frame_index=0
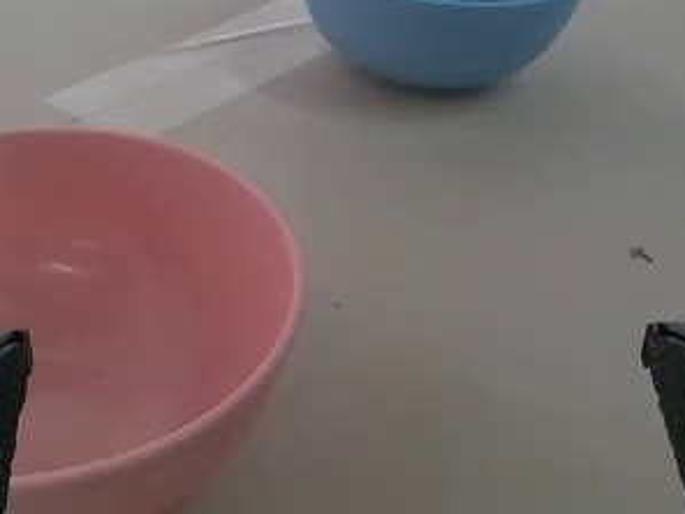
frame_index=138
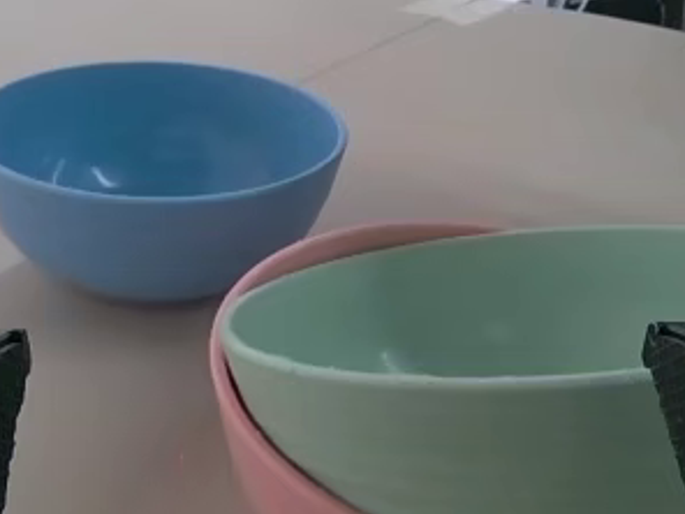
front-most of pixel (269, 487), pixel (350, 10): pixel (269, 487)
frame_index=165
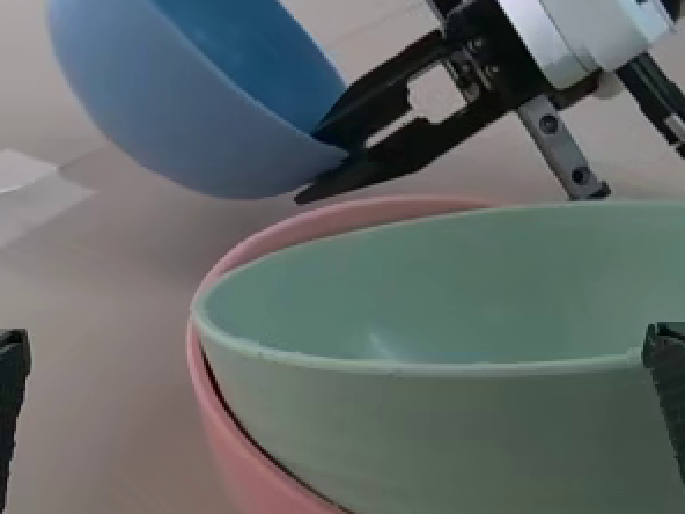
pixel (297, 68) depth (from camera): 16 inches
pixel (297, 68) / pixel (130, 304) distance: 5 inches
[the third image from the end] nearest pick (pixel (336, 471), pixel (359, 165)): pixel (336, 471)
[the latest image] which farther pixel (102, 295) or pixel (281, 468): pixel (102, 295)
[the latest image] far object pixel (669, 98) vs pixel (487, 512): pixel (669, 98)
